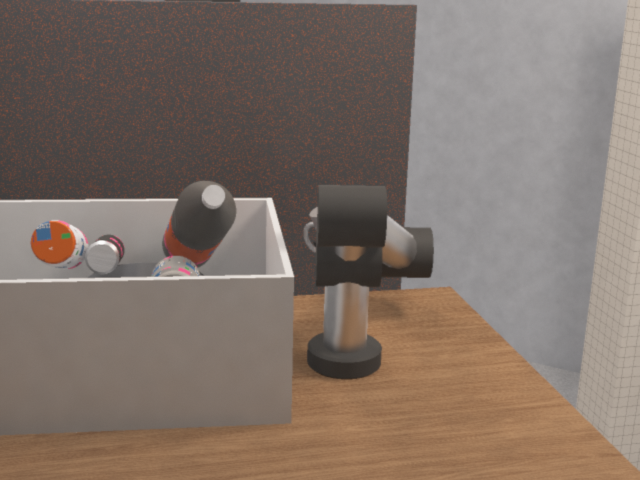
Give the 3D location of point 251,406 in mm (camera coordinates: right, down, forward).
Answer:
(-95, 232, 1236)

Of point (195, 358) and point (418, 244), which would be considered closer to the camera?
point (195, 358)

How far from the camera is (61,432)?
3.975ft

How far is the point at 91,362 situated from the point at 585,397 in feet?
6.778

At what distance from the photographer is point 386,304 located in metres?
1.688

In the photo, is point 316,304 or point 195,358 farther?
point 316,304

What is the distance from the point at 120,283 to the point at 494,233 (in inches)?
100.81

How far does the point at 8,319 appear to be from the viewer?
3.782ft

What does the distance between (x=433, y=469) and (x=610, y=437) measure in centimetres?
178.6

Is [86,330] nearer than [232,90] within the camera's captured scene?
Yes

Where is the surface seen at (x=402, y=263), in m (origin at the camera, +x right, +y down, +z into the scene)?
(0.143, 0.041, 1.534)

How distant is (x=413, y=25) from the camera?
1954 millimetres

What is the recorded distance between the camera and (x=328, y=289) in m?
1.380

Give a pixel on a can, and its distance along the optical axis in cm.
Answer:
(104, 254), 139.6 cm

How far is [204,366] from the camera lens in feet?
3.963

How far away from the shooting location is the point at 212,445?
1191 millimetres

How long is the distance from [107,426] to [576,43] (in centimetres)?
251.1

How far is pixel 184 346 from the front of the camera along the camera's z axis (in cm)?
119.5
